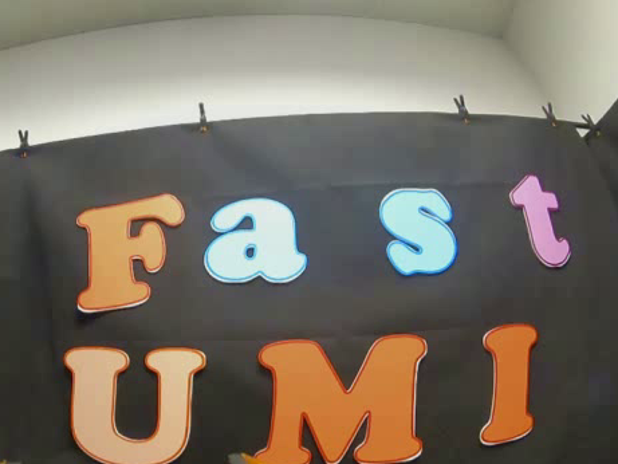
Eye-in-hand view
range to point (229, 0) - 1933 mm
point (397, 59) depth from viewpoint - 1969 mm
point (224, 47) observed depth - 1846 mm
